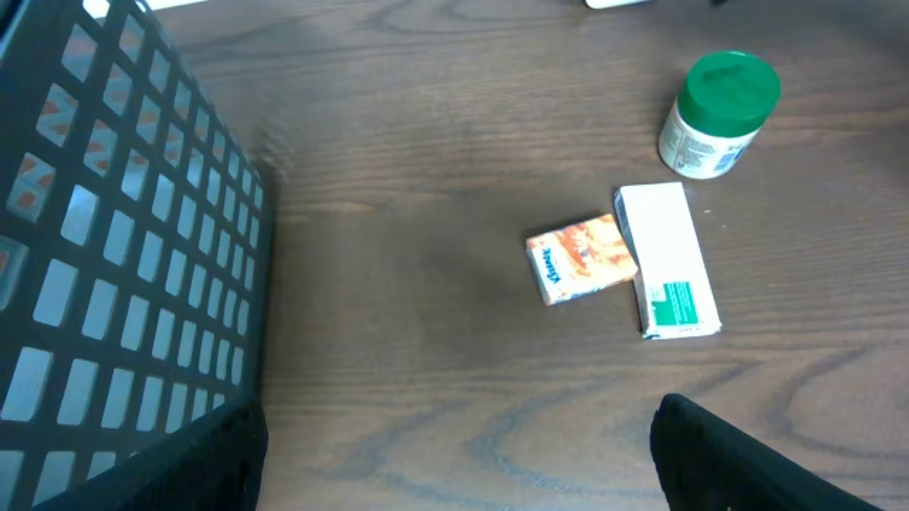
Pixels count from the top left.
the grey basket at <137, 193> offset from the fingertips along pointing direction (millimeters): 157
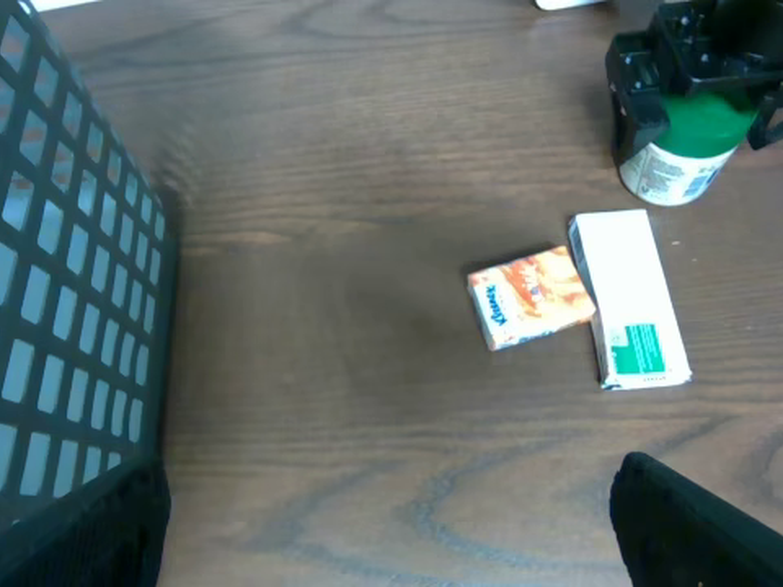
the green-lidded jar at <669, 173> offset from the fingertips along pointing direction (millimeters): 299
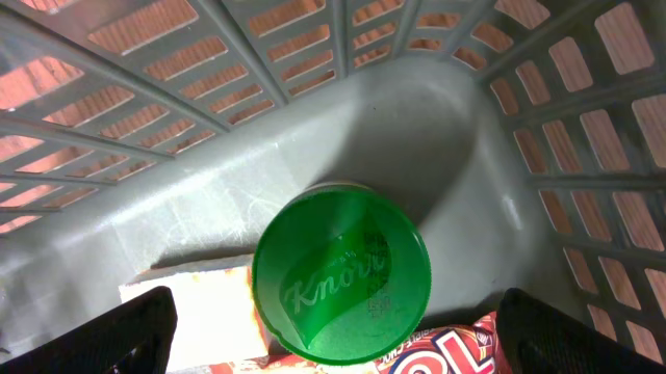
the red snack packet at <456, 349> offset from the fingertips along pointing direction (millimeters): 60
